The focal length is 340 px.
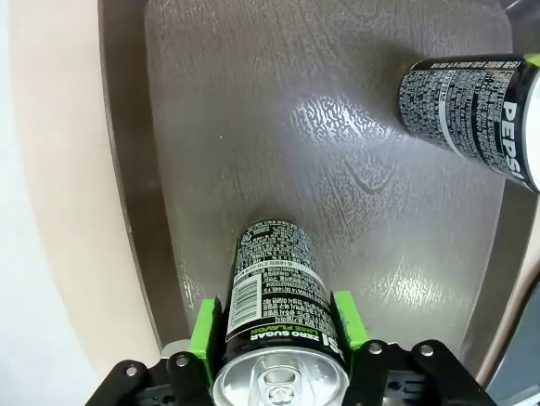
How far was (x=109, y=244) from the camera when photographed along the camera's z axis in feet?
0.73

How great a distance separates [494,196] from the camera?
21.9cm

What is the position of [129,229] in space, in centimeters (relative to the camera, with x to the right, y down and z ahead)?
(-8.5, 1.5, 19.0)

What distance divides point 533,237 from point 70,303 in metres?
0.41

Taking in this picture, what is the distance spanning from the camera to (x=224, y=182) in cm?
20.7

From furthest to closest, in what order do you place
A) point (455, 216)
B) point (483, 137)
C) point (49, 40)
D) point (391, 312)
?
point (391, 312) > point (455, 216) > point (49, 40) > point (483, 137)

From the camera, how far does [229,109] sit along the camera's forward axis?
0.19 meters

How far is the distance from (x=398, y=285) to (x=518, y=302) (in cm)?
16.3

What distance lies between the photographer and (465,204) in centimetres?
22.0

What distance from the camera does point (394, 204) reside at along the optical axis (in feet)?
0.71

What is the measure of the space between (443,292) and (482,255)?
1.78 inches

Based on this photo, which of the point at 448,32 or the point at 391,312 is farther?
the point at 391,312

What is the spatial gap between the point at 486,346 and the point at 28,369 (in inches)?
19.06

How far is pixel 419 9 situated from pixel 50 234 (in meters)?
0.30

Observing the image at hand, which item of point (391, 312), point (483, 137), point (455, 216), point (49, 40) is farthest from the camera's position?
point (391, 312)

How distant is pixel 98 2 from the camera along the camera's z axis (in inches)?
5.69

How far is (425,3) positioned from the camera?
171mm

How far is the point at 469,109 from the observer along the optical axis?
11.4 centimetres

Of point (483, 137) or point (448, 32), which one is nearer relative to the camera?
point (483, 137)

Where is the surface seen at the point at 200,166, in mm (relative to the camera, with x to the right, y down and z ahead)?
(-42, -22, 202)

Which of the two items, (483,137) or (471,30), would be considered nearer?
(483,137)

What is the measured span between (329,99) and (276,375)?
0.498ft

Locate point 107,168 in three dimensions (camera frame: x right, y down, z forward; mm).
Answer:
(-106, -23, 202)
